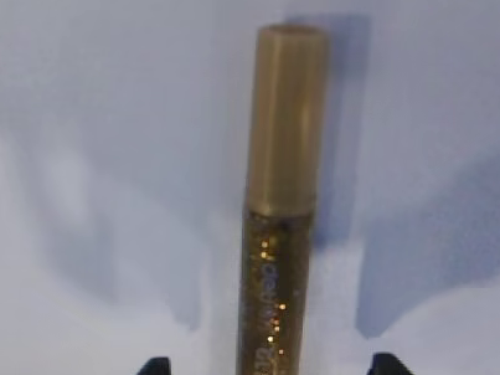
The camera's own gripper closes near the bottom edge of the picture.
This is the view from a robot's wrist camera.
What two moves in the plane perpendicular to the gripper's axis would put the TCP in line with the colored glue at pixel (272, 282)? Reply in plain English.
0.1 centimetres to the right and 1.7 centimetres up in the gripper frame.
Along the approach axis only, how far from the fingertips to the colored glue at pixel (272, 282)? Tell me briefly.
Around 0.7 centimetres forward.
